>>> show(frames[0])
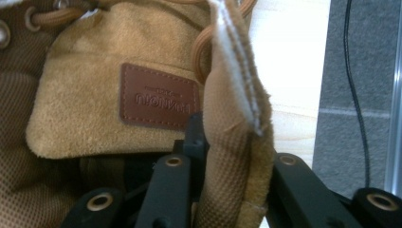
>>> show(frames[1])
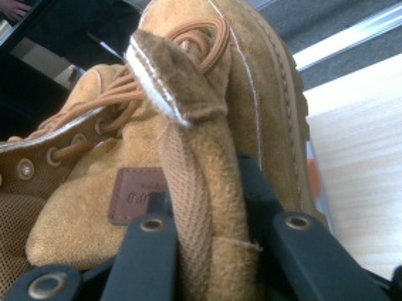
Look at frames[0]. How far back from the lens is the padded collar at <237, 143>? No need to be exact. 6 centimetres
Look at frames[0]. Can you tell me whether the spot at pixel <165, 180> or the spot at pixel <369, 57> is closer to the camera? the spot at pixel <165, 180>
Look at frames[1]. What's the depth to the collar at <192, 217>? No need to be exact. 7 centimetres
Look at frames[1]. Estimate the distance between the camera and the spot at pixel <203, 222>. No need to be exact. 7 centimetres
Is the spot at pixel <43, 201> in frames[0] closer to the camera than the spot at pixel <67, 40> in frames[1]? yes
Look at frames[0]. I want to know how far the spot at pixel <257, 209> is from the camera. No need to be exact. 6 centimetres
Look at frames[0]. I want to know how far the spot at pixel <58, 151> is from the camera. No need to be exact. 7 centimetres
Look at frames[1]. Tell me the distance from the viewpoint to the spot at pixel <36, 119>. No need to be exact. 130 centimetres
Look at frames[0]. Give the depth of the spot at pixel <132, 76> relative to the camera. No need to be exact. 9 centimetres
